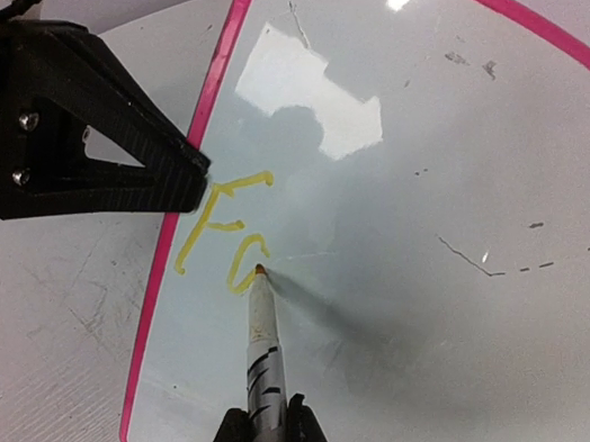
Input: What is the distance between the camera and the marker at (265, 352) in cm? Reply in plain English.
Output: The marker at (265, 352) has a depth from the camera of 10 cm.
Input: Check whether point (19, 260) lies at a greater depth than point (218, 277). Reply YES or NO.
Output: YES.
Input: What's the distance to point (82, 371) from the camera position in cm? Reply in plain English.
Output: Relative to the camera, point (82, 371) sits at a depth of 25 cm.
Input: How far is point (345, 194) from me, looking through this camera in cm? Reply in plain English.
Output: Point (345, 194) has a depth from the camera of 11 cm.
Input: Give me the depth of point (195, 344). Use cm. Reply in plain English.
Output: From the lens, point (195, 344) is about 15 cm away.
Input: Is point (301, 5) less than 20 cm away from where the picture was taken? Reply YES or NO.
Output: YES.
